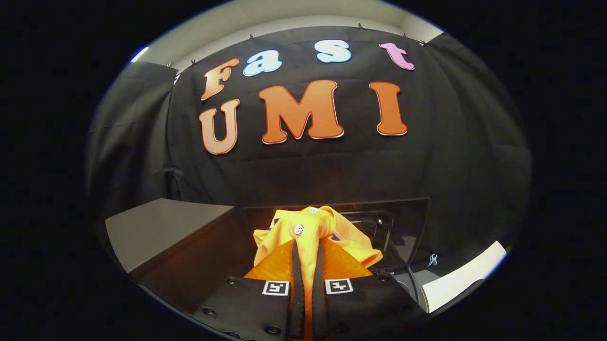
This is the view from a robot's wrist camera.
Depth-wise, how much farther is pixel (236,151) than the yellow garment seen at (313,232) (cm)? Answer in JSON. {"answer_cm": 62.8}
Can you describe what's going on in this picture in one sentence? A gripper with two black-and-white square markers holds a bunched yellow cloth in front of a black curtain decorated with colorful letters reading "Fast UMI".
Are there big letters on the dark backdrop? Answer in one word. Yes
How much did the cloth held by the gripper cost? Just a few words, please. Can't tell from the photo.
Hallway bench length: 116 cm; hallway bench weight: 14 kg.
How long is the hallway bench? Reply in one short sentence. The hallway bench is 116 cm long.
